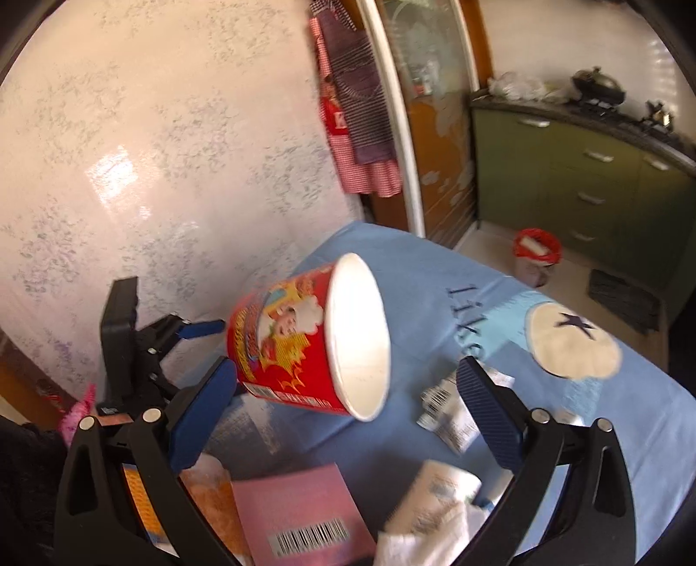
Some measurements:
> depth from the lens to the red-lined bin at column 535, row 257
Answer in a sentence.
The red-lined bin at column 535, row 257 sits 95.0 centimetres from the camera.
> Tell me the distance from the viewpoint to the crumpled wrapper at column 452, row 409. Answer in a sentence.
In camera coordinates, the crumpled wrapper at column 452, row 409 has a depth of 18.8 centimetres.
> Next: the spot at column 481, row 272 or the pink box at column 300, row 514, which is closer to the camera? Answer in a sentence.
Looking at the spot at column 481, row 272 and the pink box at column 300, row 514, what sits nearer the lens is the pink box at column 300, row 514.
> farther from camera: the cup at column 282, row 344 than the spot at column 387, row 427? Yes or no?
no
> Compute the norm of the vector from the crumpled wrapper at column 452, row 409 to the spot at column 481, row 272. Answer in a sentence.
distance from the crumpled wrapper at column 452, row 409 to the spot at column 481, row 272 is roughly 15.6 centimetres
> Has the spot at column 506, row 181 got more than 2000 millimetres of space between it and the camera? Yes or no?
no
